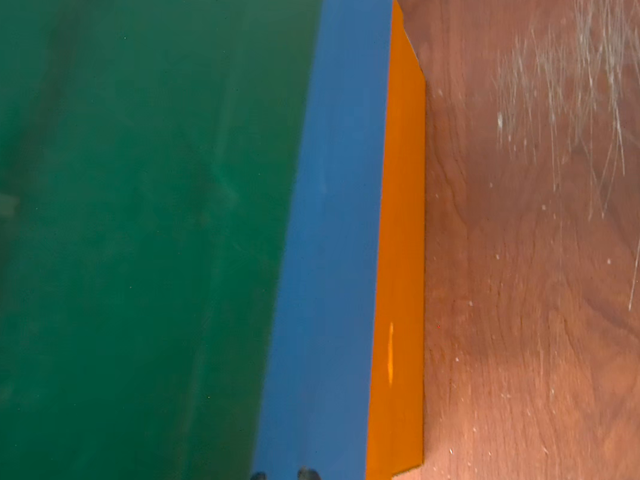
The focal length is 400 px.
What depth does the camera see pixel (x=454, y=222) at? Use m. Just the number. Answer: 0.347
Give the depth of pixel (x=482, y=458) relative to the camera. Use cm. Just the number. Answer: 28.5
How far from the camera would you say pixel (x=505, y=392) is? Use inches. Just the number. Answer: 11.4
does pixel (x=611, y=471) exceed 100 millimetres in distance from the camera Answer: yes
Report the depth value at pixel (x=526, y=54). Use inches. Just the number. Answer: 14.3
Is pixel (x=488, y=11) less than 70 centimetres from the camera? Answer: yes
